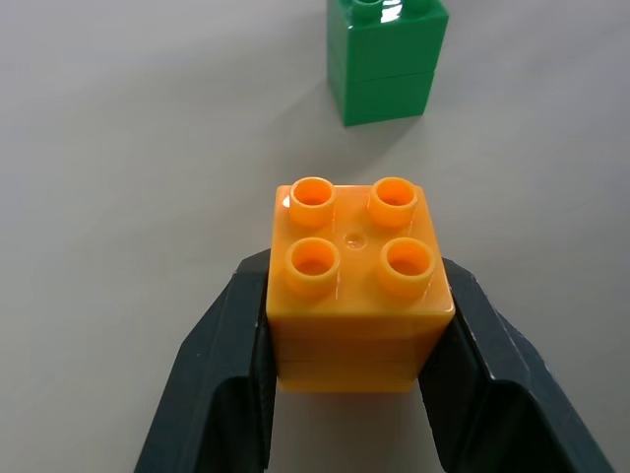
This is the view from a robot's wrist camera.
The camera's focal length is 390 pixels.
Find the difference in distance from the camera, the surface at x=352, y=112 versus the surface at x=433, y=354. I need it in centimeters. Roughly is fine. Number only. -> 6
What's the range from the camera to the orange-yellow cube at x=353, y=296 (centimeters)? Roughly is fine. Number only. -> 7
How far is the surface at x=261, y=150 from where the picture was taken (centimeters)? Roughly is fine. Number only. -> 14
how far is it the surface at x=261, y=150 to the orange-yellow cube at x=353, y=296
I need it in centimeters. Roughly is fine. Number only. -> 9
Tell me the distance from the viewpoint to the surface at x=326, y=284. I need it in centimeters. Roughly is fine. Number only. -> 7
